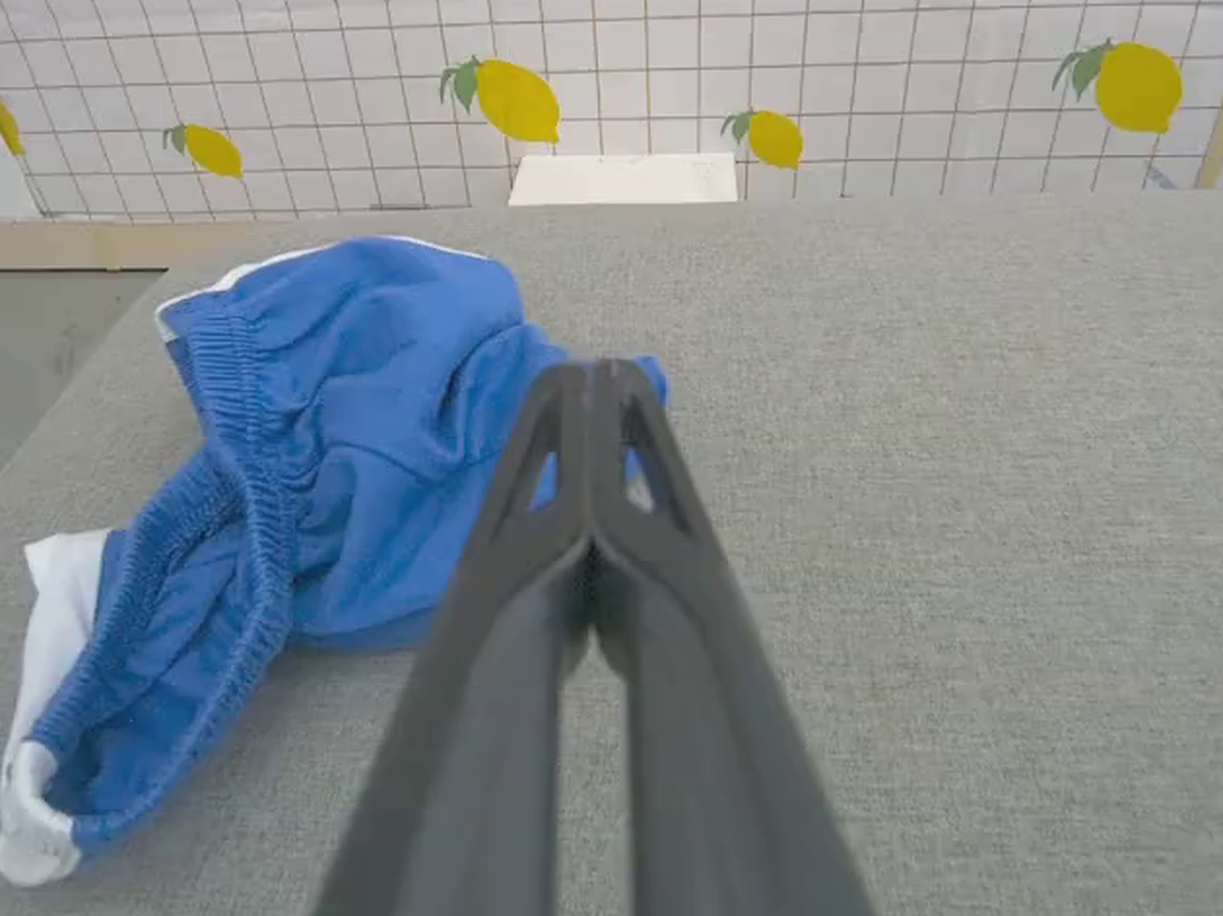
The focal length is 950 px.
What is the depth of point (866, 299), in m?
0.37
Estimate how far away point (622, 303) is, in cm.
38.9
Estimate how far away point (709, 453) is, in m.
0.31
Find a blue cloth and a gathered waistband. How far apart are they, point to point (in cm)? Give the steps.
Blue cloth: at (344, 437), depth ≈ 24.4 cm
Gathered waistband: at (230, 515), depth ≈ 24.9 cm
Gap in the image plane ≈ 3.8 cm
Depth gap = 24.9 - 24.4 = 0.5 cm
Distance = √(gap in the image plane² + depth gap²) = √(3.8² + 0.5²) = 3.8 cm
